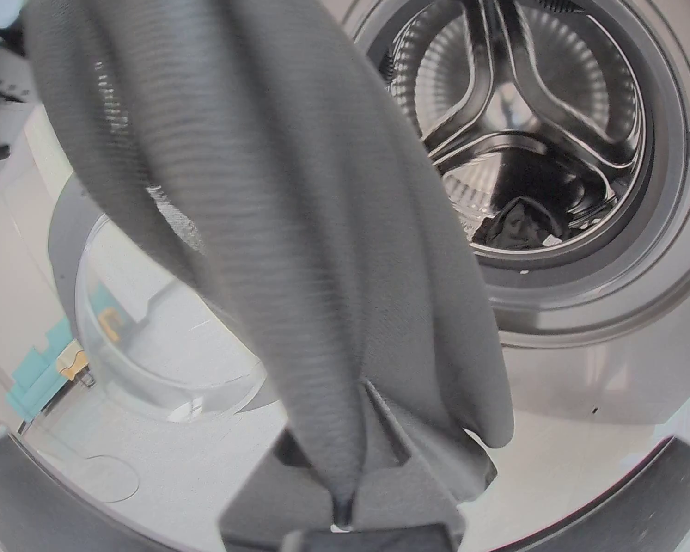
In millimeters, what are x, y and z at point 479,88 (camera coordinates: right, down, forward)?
(234, -309, 303)

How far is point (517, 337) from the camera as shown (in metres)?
0.266

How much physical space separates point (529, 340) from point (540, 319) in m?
0.037

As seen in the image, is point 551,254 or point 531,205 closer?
point 551,254

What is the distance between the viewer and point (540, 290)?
8.46 inches

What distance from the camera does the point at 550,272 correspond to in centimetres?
22.9

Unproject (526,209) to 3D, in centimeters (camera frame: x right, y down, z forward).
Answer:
(28.2, -9.6, 31.2)

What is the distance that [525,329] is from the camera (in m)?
0.255

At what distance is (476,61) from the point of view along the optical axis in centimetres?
27.5

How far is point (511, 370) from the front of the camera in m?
0.311

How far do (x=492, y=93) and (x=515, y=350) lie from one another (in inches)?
15.95

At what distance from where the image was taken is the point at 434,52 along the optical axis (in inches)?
12.21

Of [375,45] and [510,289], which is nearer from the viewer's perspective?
[375,45]

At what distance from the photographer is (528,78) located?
0.814 feet

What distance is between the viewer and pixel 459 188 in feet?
1.572

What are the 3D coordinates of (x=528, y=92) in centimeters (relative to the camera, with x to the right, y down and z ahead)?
(30.4, -28.7, 26.4)

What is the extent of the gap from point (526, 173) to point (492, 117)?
0.125 meters

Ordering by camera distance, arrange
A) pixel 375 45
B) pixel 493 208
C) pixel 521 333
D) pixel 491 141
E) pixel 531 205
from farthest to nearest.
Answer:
pixel 493 208 → pixel 491 141 → pixel 531 205 → pixel 521 333 → pixel 375 45

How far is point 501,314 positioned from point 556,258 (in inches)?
3.74

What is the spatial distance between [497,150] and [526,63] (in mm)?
166

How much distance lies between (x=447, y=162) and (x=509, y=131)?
146mm

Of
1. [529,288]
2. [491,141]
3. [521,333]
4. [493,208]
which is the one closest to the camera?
[529,288]

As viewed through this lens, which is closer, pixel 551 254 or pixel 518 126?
pixel 551 254
